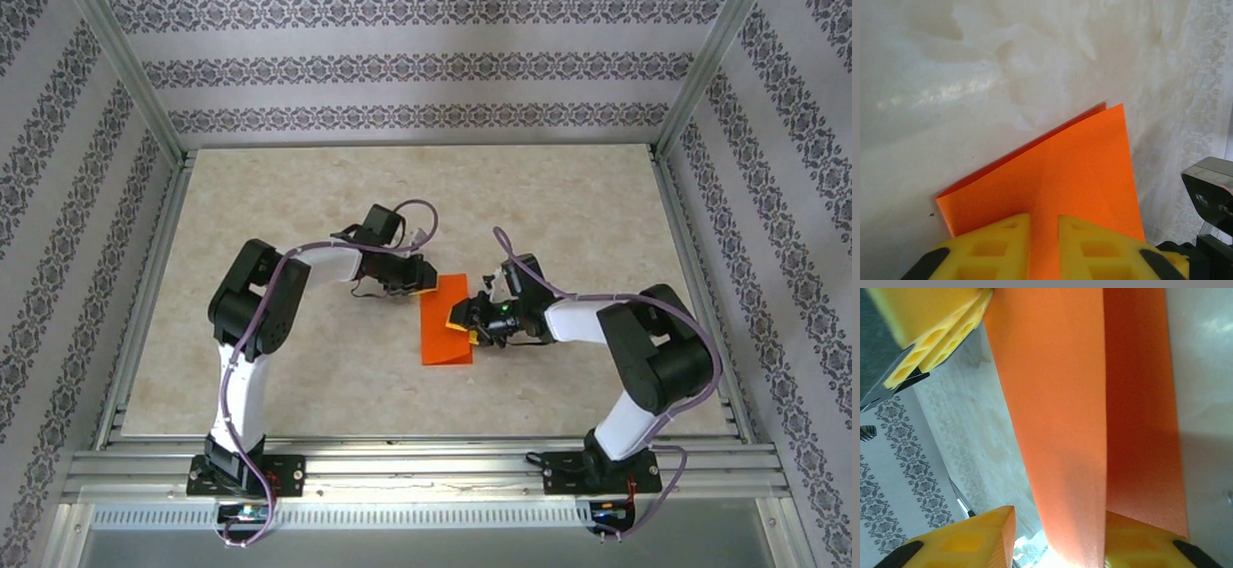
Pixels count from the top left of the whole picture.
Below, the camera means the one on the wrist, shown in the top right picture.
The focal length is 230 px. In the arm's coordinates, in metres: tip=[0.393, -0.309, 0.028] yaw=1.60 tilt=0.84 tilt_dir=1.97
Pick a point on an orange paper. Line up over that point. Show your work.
Orange paper: at (1064, 158)
Spot straight below the gripper: (1032, 219)
Offset right in the image ~ 0.019 m
Offset up in the image ~ 0.023 m
Image right, in the arm's axes = (cos(yaw), sin(yaw)) = (cos(1.60), sin(1.60)) = (-0.029, 1.000)
Image up, in the arm's axes = (-sin(yaw), cos(yaw)) = (-1.000, -0.029)
Move = offset right * image right + offset up * image up = 0.019 * (-0.029, 1.000) + 0.023 * (-1.000, -0.029) = (-0.024, 0.018) m
Target = tip + move = (0.393, -0.309) + (-0.024, 0.018) = (0.369, -0.291) m
Distance to move = sqrt((-0.024)**2 + 0.018**2) = 0.030 m
Lined up to begin with (within 0.02 m)? 0.030 >= 0.02, so no
